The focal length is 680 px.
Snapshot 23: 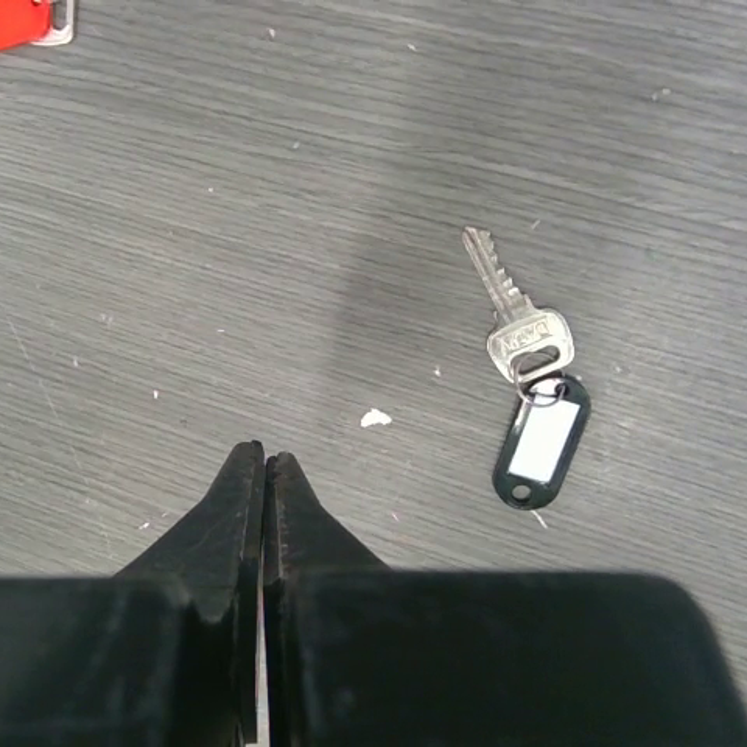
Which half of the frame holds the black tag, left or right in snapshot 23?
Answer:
Right.
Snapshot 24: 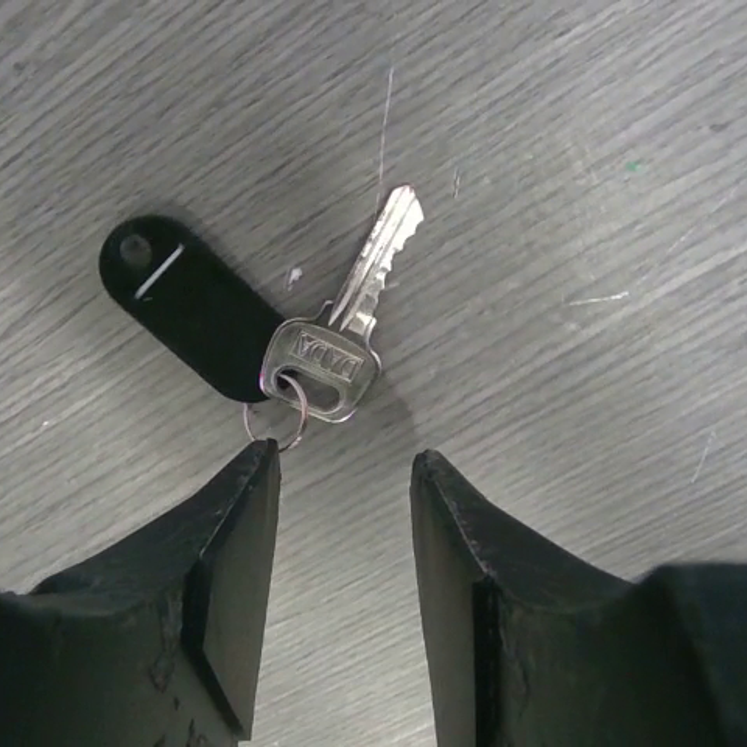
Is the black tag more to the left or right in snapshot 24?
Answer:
Left.
